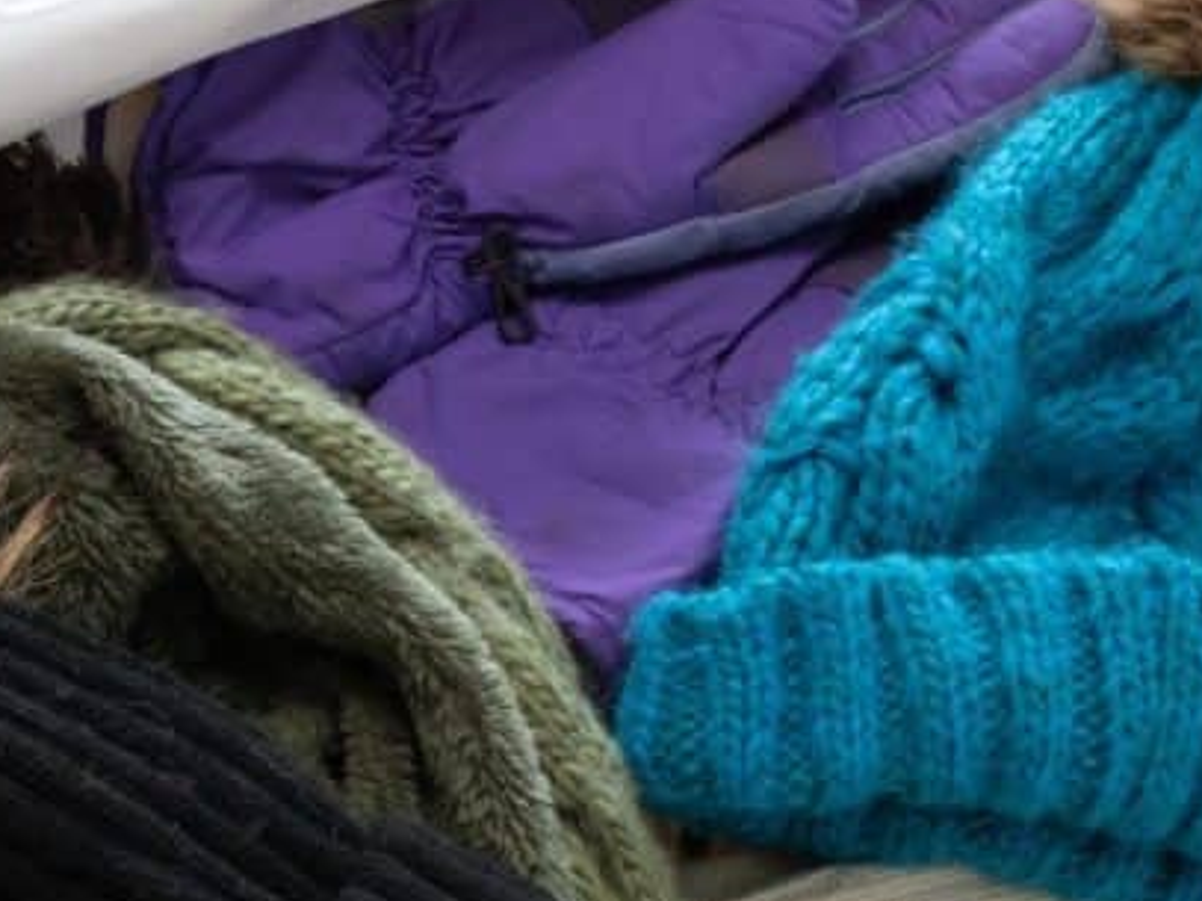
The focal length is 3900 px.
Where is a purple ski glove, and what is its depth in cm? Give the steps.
Position in the image: (459, 152)
Opposite edges: (160, 243), (849, 25)
Apparent size = sqrt((849 - 160)^2 + (243 - 25)^2) = 723 px
Actual size: about 19.7 cm
Depth = focal length * actual size / apparent size = 3900 * 19.7 / 723 = 106.3 cm
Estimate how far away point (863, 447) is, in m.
0.957
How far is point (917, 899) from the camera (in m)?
0.926
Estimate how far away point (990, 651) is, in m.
0.910
